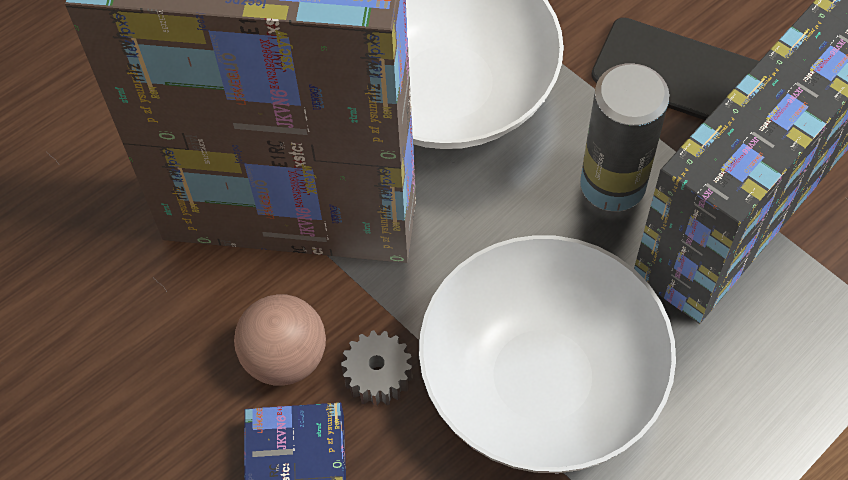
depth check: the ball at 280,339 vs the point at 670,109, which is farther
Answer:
The point at 670,109
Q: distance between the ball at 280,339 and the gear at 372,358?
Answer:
77 millimetres
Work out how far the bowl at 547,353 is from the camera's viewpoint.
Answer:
990 millimetres
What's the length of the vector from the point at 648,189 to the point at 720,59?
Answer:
139 millimetres
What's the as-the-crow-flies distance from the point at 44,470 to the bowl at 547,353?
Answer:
379 millimetres
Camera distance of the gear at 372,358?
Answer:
975 millimetres
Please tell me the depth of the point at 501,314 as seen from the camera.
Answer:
1000 millimetres
